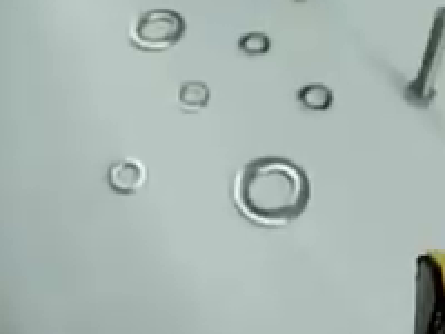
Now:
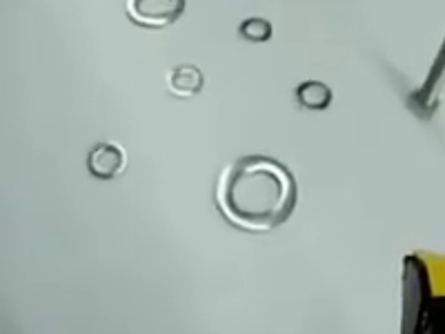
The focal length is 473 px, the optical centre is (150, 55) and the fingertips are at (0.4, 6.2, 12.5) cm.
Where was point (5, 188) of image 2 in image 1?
[29, 210]
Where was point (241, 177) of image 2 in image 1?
[255, 177]
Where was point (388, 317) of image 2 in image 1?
[401, 312]
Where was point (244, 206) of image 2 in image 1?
[261, 204]
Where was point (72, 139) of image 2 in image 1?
[90, 159]
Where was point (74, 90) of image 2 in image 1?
[88, 114]
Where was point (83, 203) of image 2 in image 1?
[107, 217]
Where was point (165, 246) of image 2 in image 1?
[188, 249]
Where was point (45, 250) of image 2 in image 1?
[73, 264]
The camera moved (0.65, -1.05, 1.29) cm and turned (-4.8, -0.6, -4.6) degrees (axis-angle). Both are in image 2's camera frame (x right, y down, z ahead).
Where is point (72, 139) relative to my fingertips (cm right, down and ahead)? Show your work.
Match in image 1: (90, 159)
Lens distortion: small
With the camera's turn undone = (90, 159) rotated by (4.8, 0.6, 4.6) degrees = (89, 113)
Disparity in y = 113 - 139 = -26 px
Pixels from centre = 113 - 55 = 58 px
Depth = (focal length × move down - pixels from centre × move ahead) / disparity = (473 × (-1.05) - 58 × 1.29) / (-26) = (-496.65 - 74.82) / (-26) = -571.47 / (-26) = 22.0 cm
Right of the camera = (x - centre x) × depth / focal length = (72 - 150) × 22.0 / 473 = -3.6 cm
Down from the camera = (y - centre y) × depth / focal length = (139 - 55) × 22.0 / 473 = 3.9 cm
From the fingertips = (right, down, depth) - fingertips = (-3.6, 3.9, 22.0) - (0.4, 6.2, 12.5) = (-4.0, -2.3, 9.5) cm
Between the fingers? no
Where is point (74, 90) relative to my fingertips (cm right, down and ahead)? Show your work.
Match in image 1: (88, 114)
Lens distortion: small
With the camera's turn undone = (88, 114) rotated by (4.8, 0.6, 4.6) degrees = (91, 69)
Disparity in y = 69 - 90 = -21 px
Pixels from centre = 69 - 55 = 14 px
Depth = (focal length × move down - pixels from centre × move ahead) / disparity = (473 × (-1.05) - 14 × 1.29) / (-21) = (-496.65 - 18.06) / (-21) = -514.71 / (-21) = 24.5 cm
Right of the camera = (x - centre x) × depth / focal length = (74 - 150) × 24.5 / 473 = -3.9 cm
Down from the camera = (y - centre y) × depth / focal length = (90 - 55) × 24.5 / 473 = 1.8 cm
From the fingertips = (right, down, depth) - fingertips = (-3.9, 1.8, 24.5) - (0.4, 6.2, 12.5) = (-4.3, -4.4, 12.0) cm
Between the fingers? no
